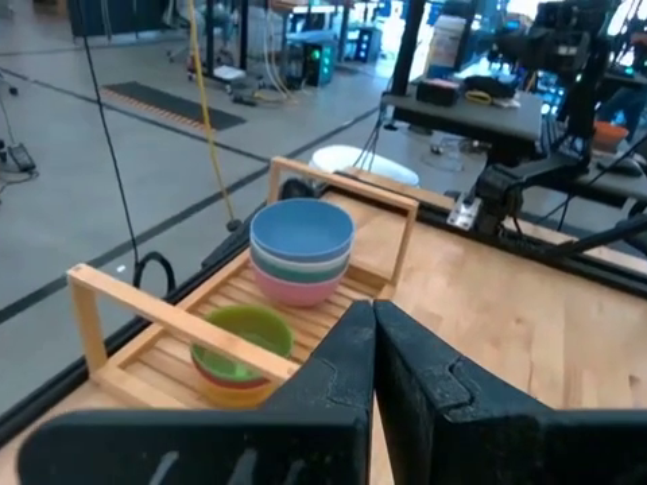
Prompt: What's the range from the camera to the surface at (158, 227) in feet? Reply in plain English.
Response: Depth: 7.6 feet.

Prompt: What's the depth of the surface at (252, 22) in this frame in feet? Reply in plain English.
Response: Roughly 16.1 feet from the viewpoint.

Prompt: Camera distance of the surface at (511, 307) in feet? Reply in plain English.
Response: The depth is 2.4 feet.

Prompt: What is the depth value of the surface at (58, 33) in feet? Reply in plain English.
Response: The depth is 17.2 feet.

Prompt: camera to the surface at (99, 46) distance pls
(in feet) Reply in plain English.
Response: It's 17.0 feet away.

